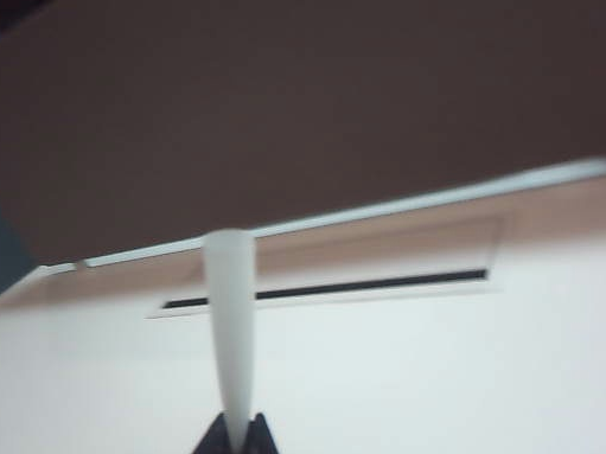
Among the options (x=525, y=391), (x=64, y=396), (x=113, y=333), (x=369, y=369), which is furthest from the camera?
(x=113, y=333)

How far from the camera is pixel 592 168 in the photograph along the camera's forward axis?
49.7 centimetres

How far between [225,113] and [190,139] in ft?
0.223

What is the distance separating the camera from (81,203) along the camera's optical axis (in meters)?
0.789

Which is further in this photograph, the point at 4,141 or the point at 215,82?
the point at 4,141

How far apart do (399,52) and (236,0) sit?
0.160m

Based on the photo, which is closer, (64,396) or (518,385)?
(518,385)

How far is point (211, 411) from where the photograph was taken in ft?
1.352

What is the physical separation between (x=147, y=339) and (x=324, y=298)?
0.207 m

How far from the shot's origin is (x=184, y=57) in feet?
1.858

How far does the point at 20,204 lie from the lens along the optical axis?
85.1cm

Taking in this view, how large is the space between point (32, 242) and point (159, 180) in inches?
13.87

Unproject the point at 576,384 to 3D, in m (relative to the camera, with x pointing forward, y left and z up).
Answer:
(0.301, -0.150, -0.087)

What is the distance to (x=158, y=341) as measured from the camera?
21.81 inches

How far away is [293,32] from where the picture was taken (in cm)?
50.5

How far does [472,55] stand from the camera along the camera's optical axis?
460 millimetres

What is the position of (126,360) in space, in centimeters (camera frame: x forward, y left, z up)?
(54.5, 17.9, -13.6)

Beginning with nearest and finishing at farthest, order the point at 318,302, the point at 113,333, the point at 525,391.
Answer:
the point at 525,391, the point at 318,302, the point at 113,333

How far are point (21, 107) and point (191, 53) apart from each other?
0.297m

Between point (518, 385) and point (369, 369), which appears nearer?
point (518, 385)

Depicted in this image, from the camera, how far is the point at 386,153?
0.550m

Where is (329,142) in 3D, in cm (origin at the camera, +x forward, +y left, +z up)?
(56.6, -2.7, 8.8)

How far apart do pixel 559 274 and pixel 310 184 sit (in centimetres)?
29.4
